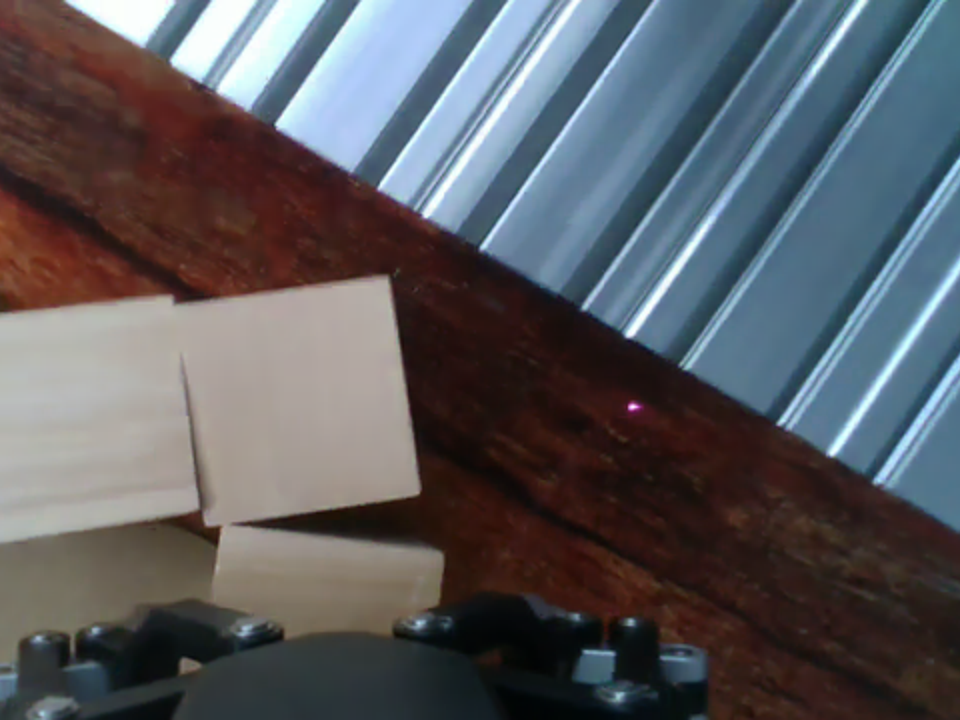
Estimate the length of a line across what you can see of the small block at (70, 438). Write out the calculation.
Real size ≈ 5.7 cm
Edge pixels: (56, 308), (81, 528)
Size in the image = √((81 − 56)² + (528 − 308)²) = 221 px
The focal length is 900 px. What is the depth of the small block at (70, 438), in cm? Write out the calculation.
Distance = focal length × real size / size in the image = 900 × 5.7 / 221 = 23.2 cm
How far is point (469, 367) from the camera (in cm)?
30.1
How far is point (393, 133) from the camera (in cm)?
30.0
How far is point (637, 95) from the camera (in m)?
0.304
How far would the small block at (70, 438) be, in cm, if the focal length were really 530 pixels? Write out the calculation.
Distance = focal length × real size / size in the image = 530 × 5.7 / 221 = 13.7 cm
